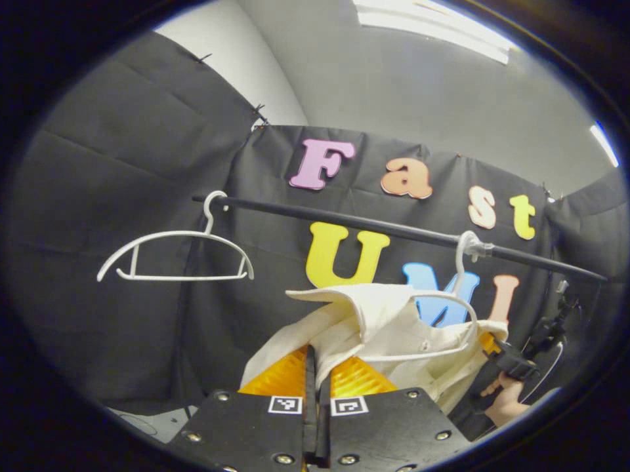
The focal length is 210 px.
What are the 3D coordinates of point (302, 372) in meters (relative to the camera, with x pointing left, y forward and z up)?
(0.007, 0.091, -0.084)

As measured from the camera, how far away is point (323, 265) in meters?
0.819

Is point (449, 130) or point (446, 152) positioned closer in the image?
point (446, 152)

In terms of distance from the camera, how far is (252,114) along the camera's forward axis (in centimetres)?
108.4

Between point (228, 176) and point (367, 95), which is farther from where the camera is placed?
point (367, 95)

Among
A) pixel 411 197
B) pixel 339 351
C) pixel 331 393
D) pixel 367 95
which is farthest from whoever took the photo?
pixel 367 95

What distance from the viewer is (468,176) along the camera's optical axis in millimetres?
785

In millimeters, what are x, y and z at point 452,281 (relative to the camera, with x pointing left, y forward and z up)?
(-537, 675, -200)

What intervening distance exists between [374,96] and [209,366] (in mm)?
2722

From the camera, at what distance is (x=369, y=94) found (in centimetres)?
155.8

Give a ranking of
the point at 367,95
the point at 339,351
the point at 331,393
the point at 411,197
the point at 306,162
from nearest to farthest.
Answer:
the point at 331,393
the point at 339,351
the point at 411,197
the point at 306,162
the point at 367,95

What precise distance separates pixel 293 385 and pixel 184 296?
1.072 metres

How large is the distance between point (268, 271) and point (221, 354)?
571mm

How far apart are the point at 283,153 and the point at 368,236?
25.97 inches

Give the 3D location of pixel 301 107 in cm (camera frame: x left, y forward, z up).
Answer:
(16.0, 198.7, 167.3)

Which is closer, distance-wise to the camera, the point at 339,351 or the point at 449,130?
the point at 339,351

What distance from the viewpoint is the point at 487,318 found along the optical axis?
60.0 centimetres

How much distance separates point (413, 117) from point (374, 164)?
1475 mm

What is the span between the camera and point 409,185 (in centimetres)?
84.3

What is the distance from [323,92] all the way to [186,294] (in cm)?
230.2

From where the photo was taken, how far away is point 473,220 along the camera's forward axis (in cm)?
73.4

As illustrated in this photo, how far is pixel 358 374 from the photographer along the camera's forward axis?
8.8 cm

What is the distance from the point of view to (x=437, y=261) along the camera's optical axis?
0.718 meters
